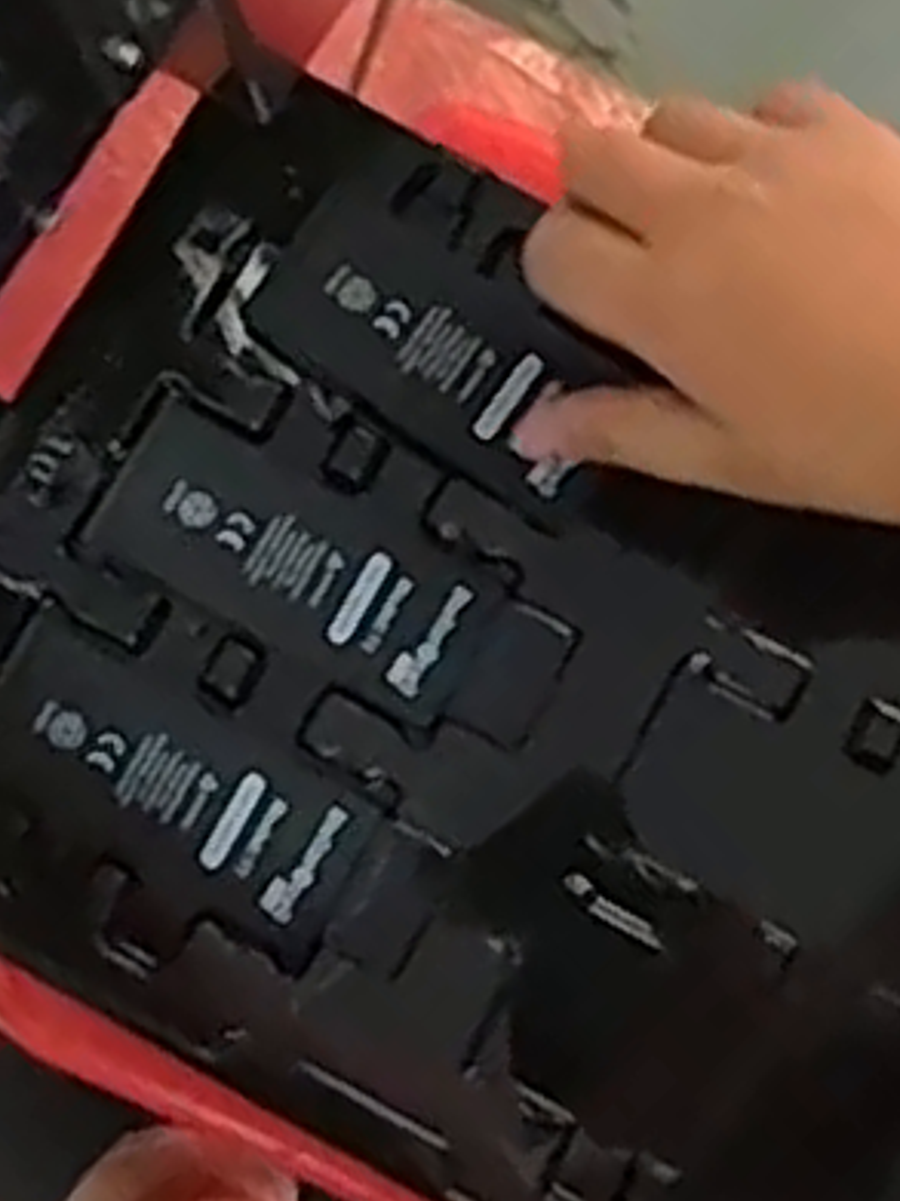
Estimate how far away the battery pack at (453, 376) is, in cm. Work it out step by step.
Endpoints: (270, 269), (601, 480)
Real size ≈ 9.8 cm
Apparent size = √((601 − 270)² + (480 − 269)²) = 393 px
Focal length ≈ 1870 px
Depth = focal length × real size ÷ apparent size = 1870 × 9.8 ÷ 393 = 46.6 cm
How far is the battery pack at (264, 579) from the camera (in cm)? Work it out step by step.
Endpoints: (121, 467), (464, 665)
Real size ≈ 9.9 cm
Apparent size = √((464 − 121)² + (665 − 467)²) = 396 px
Depth = focal length × real size ÷ apparent size = 1870 × 9.9 ÷ 396 = 46.8 cm
